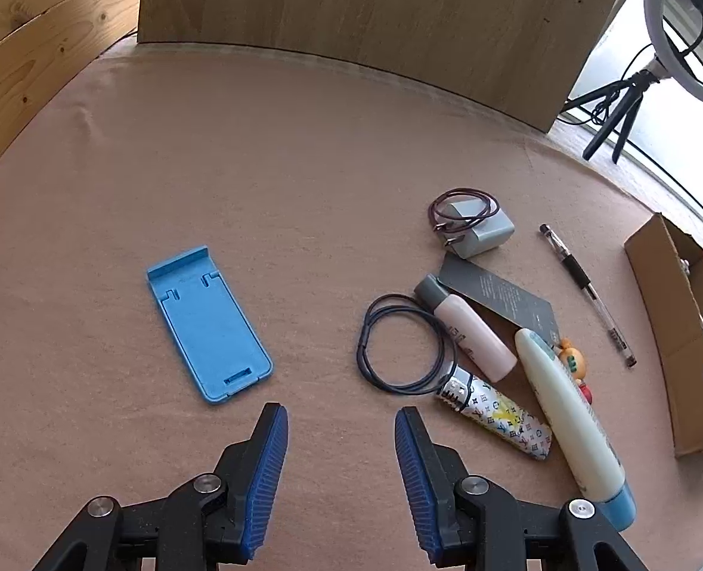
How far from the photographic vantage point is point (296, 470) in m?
0.15

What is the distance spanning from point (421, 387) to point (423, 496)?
0.364ft

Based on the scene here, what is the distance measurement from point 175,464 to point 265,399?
0.05 metres

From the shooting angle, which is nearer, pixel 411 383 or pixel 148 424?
pixel 148 424

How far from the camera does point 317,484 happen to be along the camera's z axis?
145 mm

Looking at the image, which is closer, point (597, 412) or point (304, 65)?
point (597, 412)

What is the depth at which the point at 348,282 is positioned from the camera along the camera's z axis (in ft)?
0.68

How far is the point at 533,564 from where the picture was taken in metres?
0.14

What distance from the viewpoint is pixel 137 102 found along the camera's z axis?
0.25m

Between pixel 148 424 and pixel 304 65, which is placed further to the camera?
pixel 304 65

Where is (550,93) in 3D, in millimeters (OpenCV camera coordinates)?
(267, -264, 394)

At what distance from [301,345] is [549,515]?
13.7cm

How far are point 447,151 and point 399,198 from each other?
0.10 meters

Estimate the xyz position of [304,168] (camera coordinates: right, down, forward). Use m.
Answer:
(-0.032, -0.083, 0.248)

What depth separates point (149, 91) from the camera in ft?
0.85

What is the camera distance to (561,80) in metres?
0.38

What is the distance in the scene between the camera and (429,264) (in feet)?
0.76
